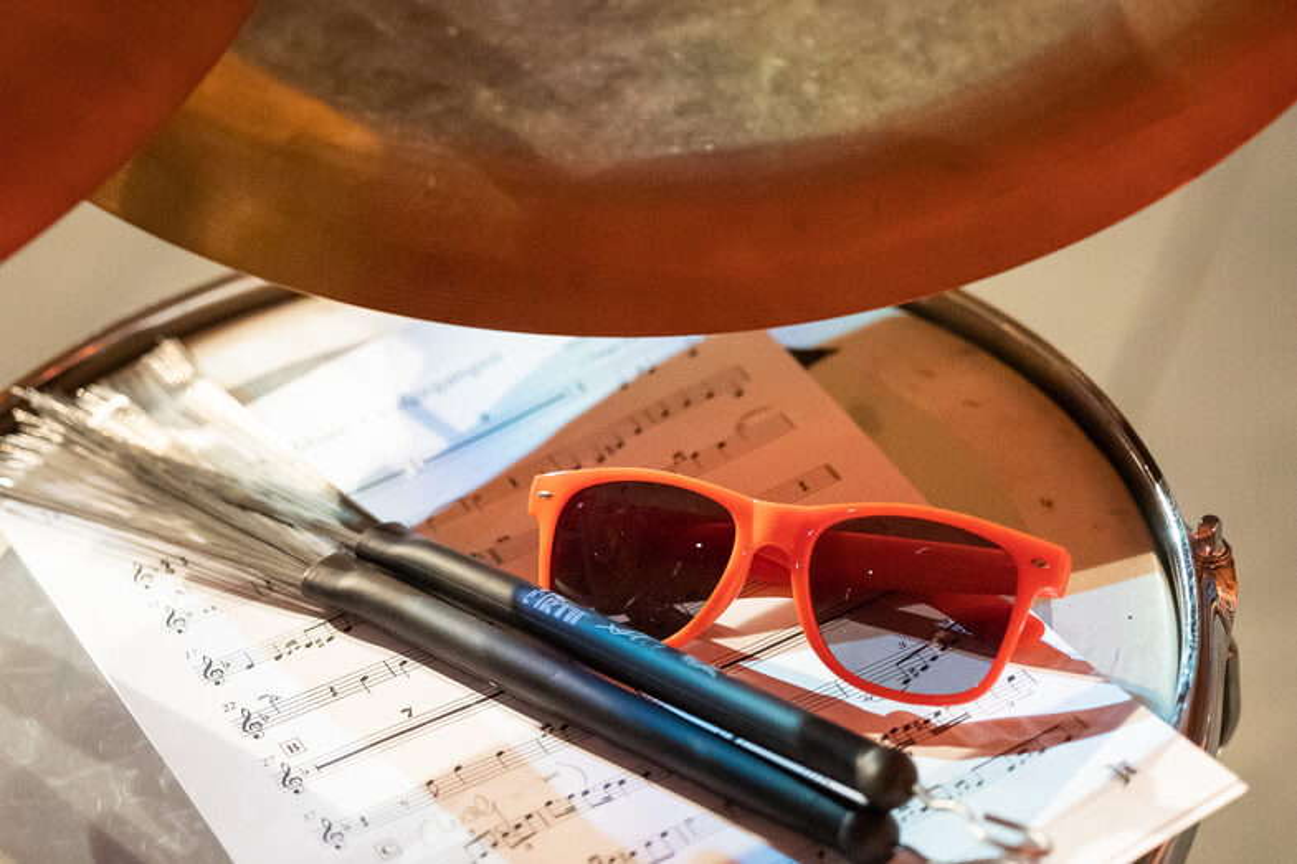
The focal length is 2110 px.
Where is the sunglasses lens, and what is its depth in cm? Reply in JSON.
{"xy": [912, 602], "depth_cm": 55.0}
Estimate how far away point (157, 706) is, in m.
0.533
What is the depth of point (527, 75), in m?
0.465
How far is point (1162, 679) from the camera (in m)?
0.537
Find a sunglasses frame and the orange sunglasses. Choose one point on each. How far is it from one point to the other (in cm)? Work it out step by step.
Sunglasses frame: at (795, 557), depth ≈ 55.3 cm
Orange sunglasses: at (830, 557), depth ≈ 55.3 cm
Offset in the image plane ≈ 0.9 cm
Depth offset = 55.3 - 55.3 = 0.0 cm
Straight-line distance = sqrt(offset in the image plane^2 + depth offset^2) = sqrt(0.9^2 + 0.0^2) = 0.9 cm
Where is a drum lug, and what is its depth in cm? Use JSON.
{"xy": [1218, 625], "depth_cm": 55.7}
